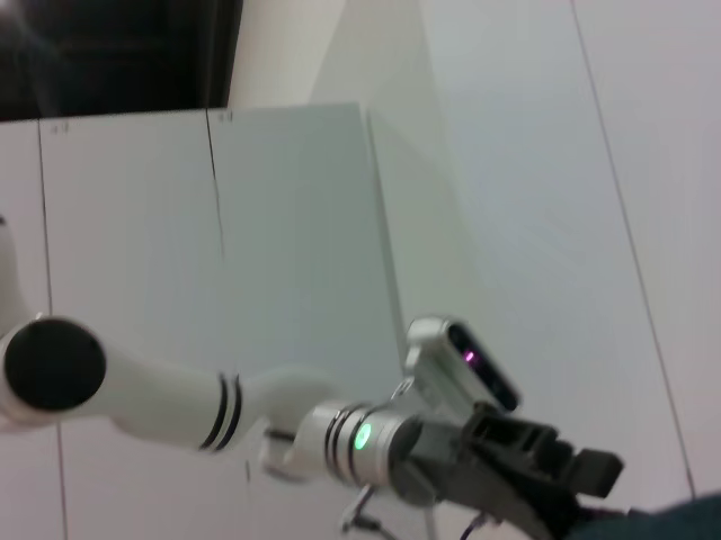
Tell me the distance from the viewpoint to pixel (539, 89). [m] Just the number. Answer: 0.84
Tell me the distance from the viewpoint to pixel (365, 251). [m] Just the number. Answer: 1.44
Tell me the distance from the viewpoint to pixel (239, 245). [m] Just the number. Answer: 1.43
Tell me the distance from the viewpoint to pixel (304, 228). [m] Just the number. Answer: 1.45
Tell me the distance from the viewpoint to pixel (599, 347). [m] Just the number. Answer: 0.78
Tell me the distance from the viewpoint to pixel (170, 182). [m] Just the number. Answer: 1.46
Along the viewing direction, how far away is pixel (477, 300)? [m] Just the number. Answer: 1.05
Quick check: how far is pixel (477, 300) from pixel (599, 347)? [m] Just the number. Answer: 0.28
